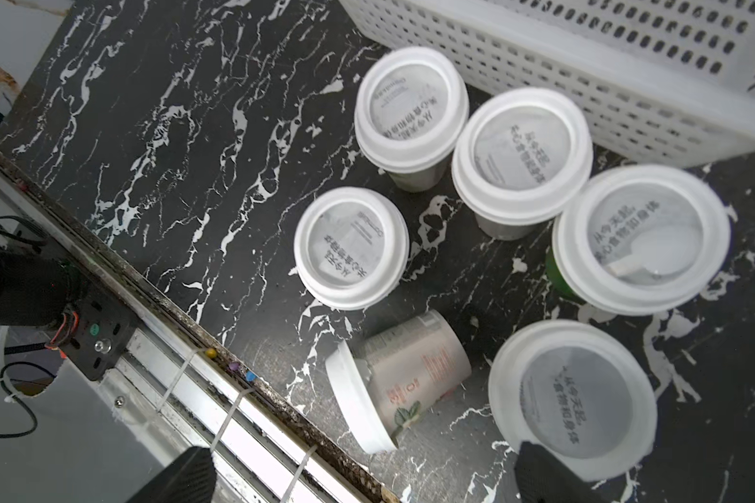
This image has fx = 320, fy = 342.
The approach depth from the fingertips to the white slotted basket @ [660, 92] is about 98 millimeters.
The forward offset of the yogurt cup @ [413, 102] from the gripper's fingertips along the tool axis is 167 millimeters.
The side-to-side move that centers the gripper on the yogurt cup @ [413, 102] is 29 millimeters right.
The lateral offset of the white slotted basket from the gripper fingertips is 128 millimeters right.
